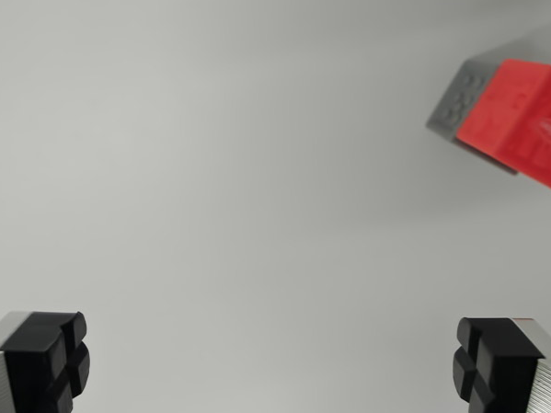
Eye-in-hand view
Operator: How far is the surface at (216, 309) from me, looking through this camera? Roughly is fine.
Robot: It's about 41 cm away.
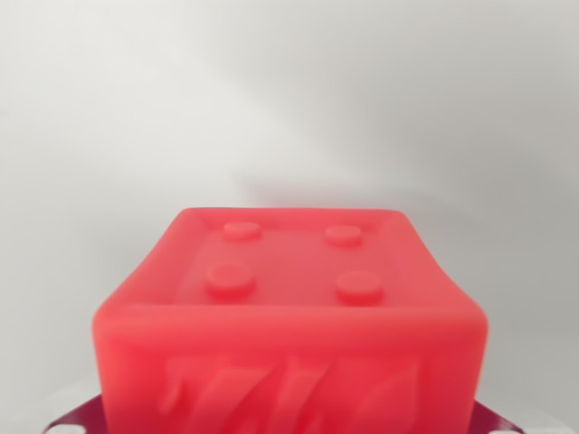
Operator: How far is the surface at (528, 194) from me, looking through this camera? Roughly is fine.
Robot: It's about 15 cm away.
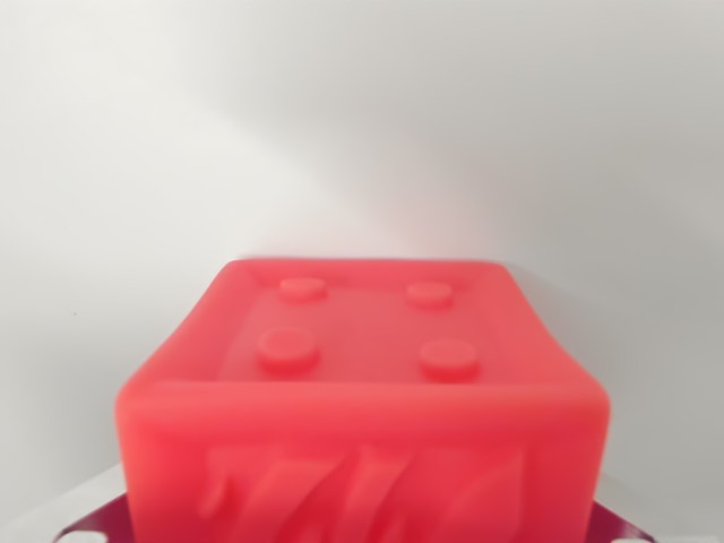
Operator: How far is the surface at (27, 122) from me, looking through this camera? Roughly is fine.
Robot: It's about 11 cm away.
